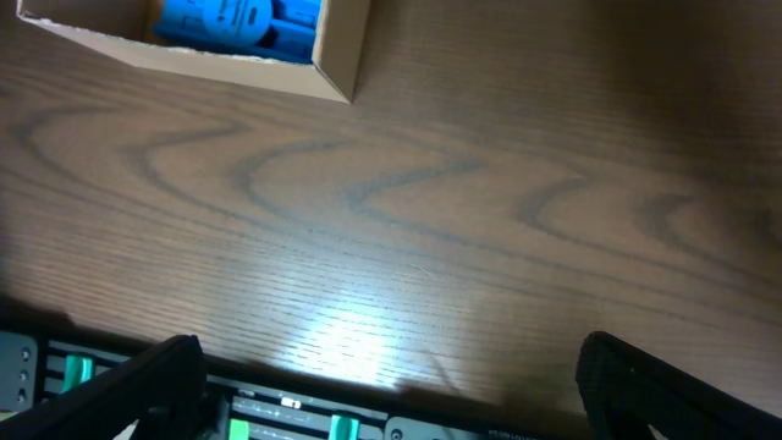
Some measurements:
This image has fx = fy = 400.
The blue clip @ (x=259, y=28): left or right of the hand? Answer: Left!
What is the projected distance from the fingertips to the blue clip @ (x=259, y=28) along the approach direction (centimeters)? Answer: It's 25.4 cm.
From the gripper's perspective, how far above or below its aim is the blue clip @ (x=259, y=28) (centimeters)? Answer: I'd say 7.8 cm up.
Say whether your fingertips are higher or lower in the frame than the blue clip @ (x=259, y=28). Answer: The fingertips are lower in the frame.
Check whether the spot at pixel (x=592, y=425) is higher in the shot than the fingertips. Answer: No.
